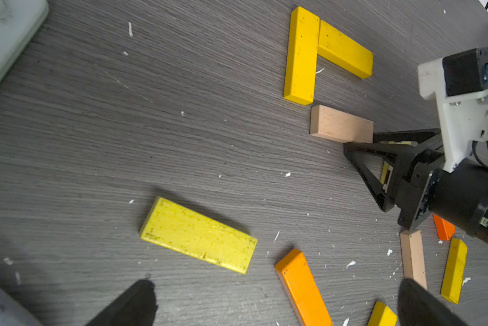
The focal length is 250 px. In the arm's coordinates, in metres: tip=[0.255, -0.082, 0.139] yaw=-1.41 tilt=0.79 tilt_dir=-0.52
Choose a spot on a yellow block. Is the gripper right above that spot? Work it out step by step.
Yellow block: pixel (179, 229)
Going straight down, the gripper lands at: (191, 242)
Error right in the image ≈ -0.010 m
Error up in the image ≈ 0.010 m
Image right, in the arm's axes = (cos(yaw), sin(yaw)) = (cos(-1.41), sin(-1.41)) = (0.160, -0.987)
Image up, in the arm's axes = (-sin(yaw), cos(yaw)) = (0.987, 0.160)
Move = error right * image right + error up * image up = -0.010 * (0.160, -0.987) + 0.010 * (0.987, 0.160) = (0.008, 0.011) m
New position = tip + move = (0.255, -0.082) + (0.008, 0.011) = (0.263, -0.071) m
Length of the move = sqrt(0.008^2 + 0.011^2) = 0.014 m
Lined up (within 0.02 m)? 0.014 < 0.02, so yes
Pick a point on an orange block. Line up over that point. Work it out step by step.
Orange block: pixel (291, 268)
Going straight down, the gripper lands at: (191, 242)
Error right in the image ≈ 0.093 m
Error up in the image ≈ -0.033 m
Image right, in the arm's axes = (cos(yaw), sin(yaw)) = (cos(-1.41), sin(-1.41)) = (0.160, -0.987)
Image up, in the arm's axes = (-sin(yaw), cos(yaw)) = (0.987, 0.160)
Move = error right * image right + error up * image up = 0.093 * (0.160, -0.987) + (-0.033) * (0.987, 0.160) = (-0.018, -0.097) m
New position = tip + move = (0.255, -0.082) + (-0.018, -0.097) = (0.237, -0.179) m
Length of the move = sqrt((-0.018)^2 + (-0.097)^2) = 0.099 m
Lined up before the move (within 0.02 m)? 0.099 >= 0.02, so no
